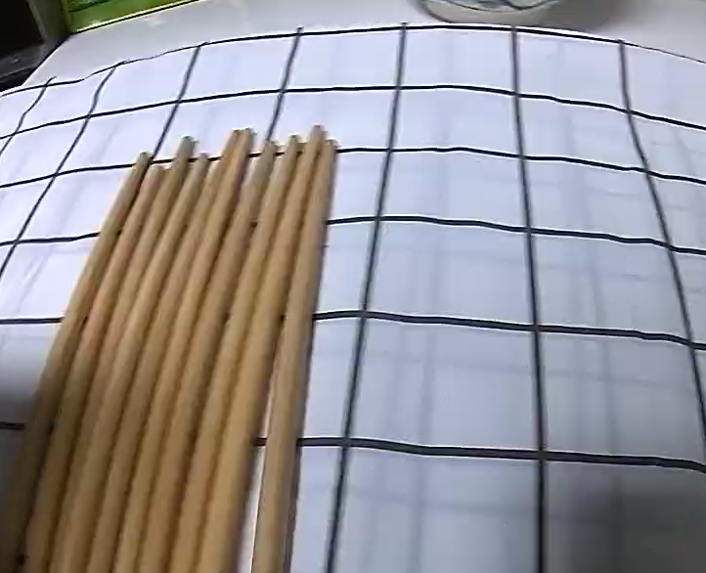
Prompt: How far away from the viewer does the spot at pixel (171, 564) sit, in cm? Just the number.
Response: 12.4

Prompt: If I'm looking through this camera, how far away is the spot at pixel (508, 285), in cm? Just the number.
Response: 17.0

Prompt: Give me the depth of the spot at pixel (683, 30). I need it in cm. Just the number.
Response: 30.1

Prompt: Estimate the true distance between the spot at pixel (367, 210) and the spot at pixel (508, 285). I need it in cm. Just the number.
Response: 5.3

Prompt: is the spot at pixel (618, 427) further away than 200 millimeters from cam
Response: no

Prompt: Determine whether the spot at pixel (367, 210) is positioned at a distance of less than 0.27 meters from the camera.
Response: yes

